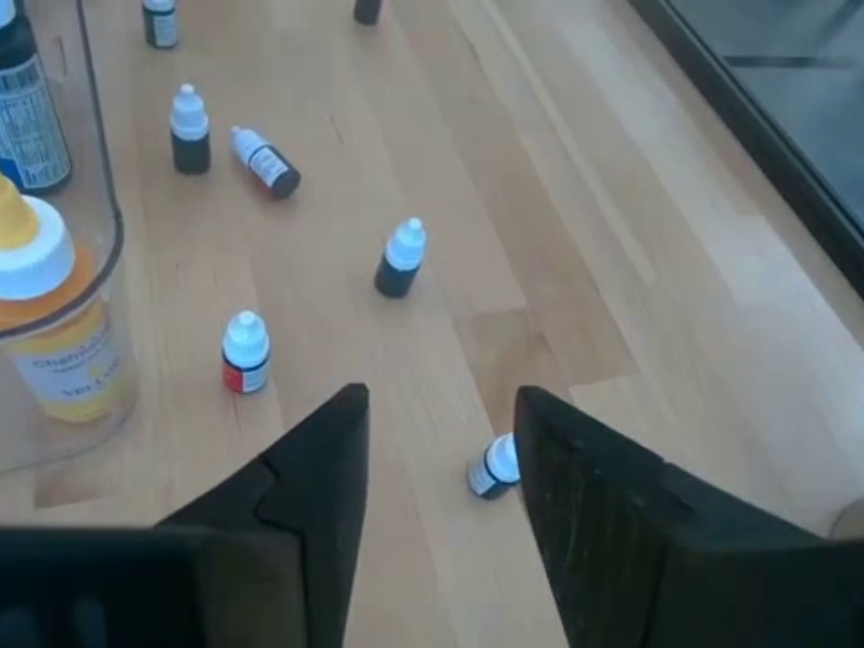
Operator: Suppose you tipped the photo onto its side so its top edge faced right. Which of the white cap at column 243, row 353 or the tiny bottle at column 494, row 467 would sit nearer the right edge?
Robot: the white cap
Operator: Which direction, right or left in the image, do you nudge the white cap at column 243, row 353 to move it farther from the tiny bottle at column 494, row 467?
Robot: left
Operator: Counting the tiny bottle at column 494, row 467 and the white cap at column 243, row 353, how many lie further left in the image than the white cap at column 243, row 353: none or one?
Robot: none
